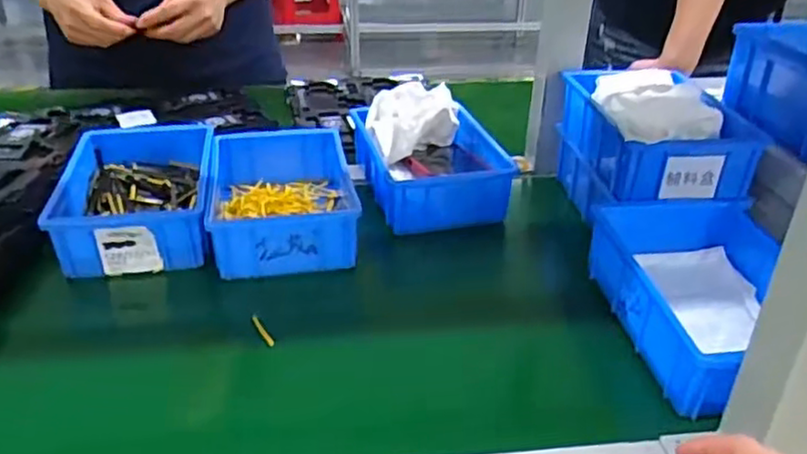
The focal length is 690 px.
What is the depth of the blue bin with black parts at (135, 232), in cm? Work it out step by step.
Endpoints: (37, 220), (203, 220)
Physical size ~ 16.6 cm
Apparent size = 203 - 37 = 166 px
Distance = focal length * physical size / apparent size = 690 * 16.6 / 166 = 69.0 cm
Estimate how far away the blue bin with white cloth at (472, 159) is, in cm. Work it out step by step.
Endpoints: (358, 163), (514, 163)
Physical size ~ 17.1 cm
Apparent size = 514 - 358 = 156 px
Distance = focal length * physical size / apparent size = 690 * 17.1 / 156 = 75.6 cm
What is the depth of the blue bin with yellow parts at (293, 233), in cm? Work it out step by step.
Endpoints: (206, 209), (361, 209)
Physical size ~ 15.6 cm
Apparent size = 361 - 206 = 155 px
Distance = focal length * physical size / apparent size = 690 * 15.6 / 155 = 69.4 cm
